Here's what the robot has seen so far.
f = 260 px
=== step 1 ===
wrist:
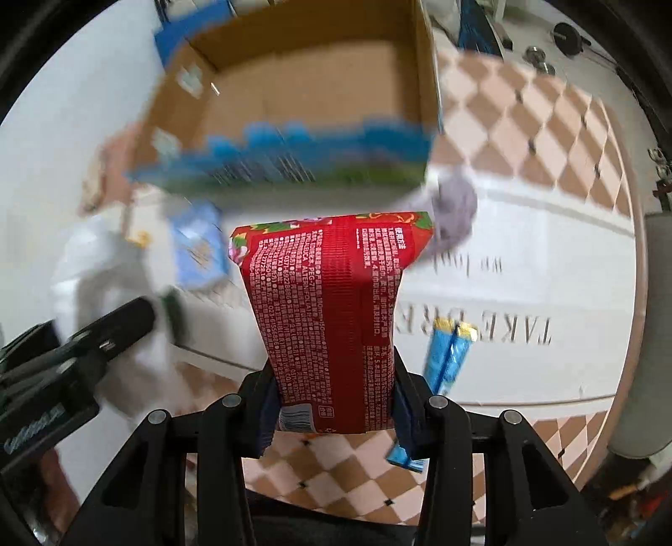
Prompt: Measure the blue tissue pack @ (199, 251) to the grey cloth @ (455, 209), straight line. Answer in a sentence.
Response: The 3D distance between the blue tissue pack @ (199, 251) and the grey cloth @ (455, 209) comes to 30.1 centimetres.

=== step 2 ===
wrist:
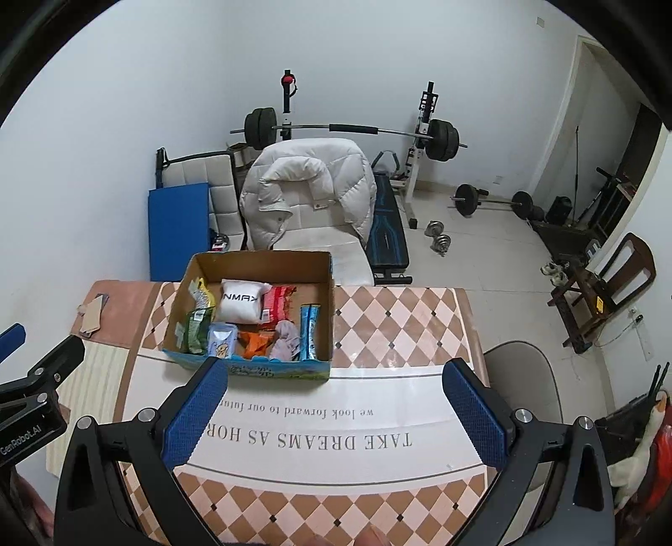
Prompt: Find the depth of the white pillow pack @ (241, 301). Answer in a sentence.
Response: Relative to the camera, the white pillow pack @ (241, 301) sits at a depth of 51.3 centimetres.

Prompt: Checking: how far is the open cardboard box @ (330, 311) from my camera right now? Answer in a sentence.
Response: The distance from the camera to the open cardboard box @ (330, 311) comes out to 49.2 centimetres.

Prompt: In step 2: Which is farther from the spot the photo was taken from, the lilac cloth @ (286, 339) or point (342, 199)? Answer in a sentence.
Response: Measured from the camera, the farther of the lilac cloth @ (286, 339) and point (342, 199) is point (342, 199).

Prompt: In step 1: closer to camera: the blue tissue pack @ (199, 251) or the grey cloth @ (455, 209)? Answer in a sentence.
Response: The blue tissue pack @ (199, 251) and the grey cloth @ (455, 209) differ in depth, and the closer of them is the grey cloth.

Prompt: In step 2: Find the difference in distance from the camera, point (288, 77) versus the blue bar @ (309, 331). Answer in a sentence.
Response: Point (288, 77) sits deeper in the scene than the blue bar @ (309, 331), by 67.9 centimetres.

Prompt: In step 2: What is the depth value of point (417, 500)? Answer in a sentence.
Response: The image puts point (417, 500) at a depth of 34.6 centimetres.

